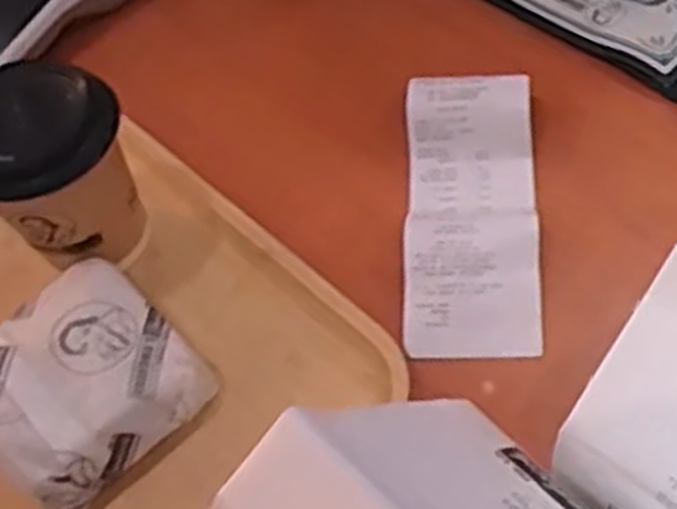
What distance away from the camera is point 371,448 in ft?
1.195

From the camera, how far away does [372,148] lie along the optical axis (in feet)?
2.068

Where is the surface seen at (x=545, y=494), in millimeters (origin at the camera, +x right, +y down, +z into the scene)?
(89, 103, 412)

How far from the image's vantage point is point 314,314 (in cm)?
54.8

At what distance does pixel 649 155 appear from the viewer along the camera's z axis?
583 mm

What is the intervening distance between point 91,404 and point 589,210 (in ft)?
0.980

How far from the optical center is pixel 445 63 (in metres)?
0.653

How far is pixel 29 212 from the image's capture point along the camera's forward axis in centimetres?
52.2

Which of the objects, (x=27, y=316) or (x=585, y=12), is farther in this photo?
(x=585, y=12)

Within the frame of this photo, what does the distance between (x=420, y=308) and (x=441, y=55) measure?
0.198 meters

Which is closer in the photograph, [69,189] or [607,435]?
[607,435]

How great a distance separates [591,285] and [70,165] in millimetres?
286

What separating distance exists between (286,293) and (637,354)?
0.215 metres

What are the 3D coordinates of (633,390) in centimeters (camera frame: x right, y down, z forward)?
(12.9, 6.0, 41.4)

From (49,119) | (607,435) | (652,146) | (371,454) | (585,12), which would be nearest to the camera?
(371,454)

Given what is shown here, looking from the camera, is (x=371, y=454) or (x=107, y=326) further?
(x=107, y=326)

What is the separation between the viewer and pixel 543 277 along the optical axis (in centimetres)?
54.9

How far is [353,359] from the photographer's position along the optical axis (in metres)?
0.534

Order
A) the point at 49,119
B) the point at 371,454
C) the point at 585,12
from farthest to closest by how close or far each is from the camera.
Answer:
the point at 585,12
the point at 49,119
the point at 371,454

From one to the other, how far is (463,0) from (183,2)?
20.8cm

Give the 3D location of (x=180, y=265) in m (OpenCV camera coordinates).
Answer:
(-0.092, 0.006, 0.597)

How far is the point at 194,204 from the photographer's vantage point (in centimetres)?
61.0

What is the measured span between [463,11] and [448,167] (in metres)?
0.133
